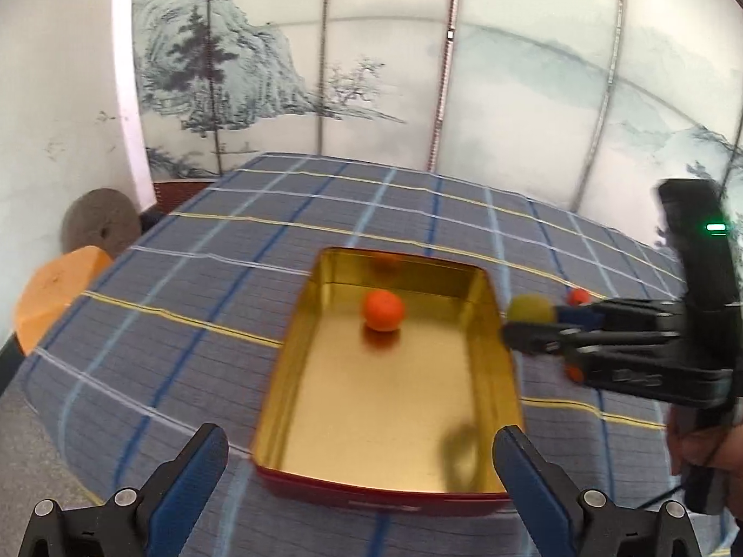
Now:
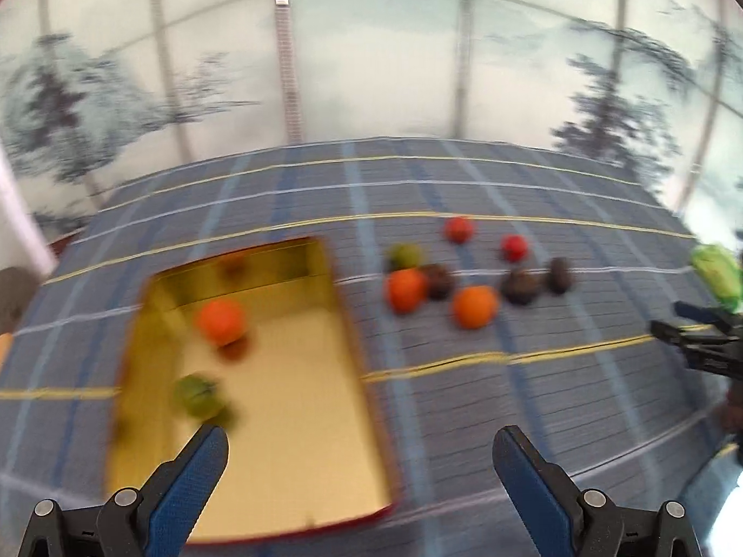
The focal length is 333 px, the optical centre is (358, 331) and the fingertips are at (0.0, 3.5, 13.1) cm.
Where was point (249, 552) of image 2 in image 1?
[369, 513]
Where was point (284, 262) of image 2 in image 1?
[443, 279]
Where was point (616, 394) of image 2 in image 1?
[668, 467]
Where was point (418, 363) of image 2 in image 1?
[533, 396]
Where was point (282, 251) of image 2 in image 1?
[447, 269]
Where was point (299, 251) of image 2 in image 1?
[463, 275]
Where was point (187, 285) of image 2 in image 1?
[350, 267]
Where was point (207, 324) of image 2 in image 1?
[372, 308]
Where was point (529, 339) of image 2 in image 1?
[615, 404]
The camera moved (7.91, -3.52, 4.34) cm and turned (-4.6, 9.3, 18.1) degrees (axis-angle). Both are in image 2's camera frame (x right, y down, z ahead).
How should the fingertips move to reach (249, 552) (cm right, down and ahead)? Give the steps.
Same point in image 1: (369, 513)
Lens distortion: too large to triangulate
Estimated depth: about 17.2 cm
Right of the camera: about -7.1 cm
Down from the camera: about 14.2 cm
Offset = (right, down, depth) - fingertips = (-7.1, 14.2, 17.2) - (0.0, 3.5, 13.1) = (-7.1, 10.7, 4.1) cm
Between the fingers? no
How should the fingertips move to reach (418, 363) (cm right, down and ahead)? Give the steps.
Same point in image 1: (533, 396)
Lens distortion: too large to triangulate
Estimated depth: about 26.0 cm
Right of the camera = (x - centre x) * depth / focal length = (418 - 358) * 26.0 / 333 = 4.7 cm
Down from the camera = (y - centre y) * depth / focal length = (363 - 331) * 26.0 / 333 = 2.5 cm
Offset = (right, down, depth) - fingertips = (4.7, 2.5, 26.0) - (0.0, 3.5, 13.1) = (4.7, -1.0, 12.9) cm
Between the fingers? no
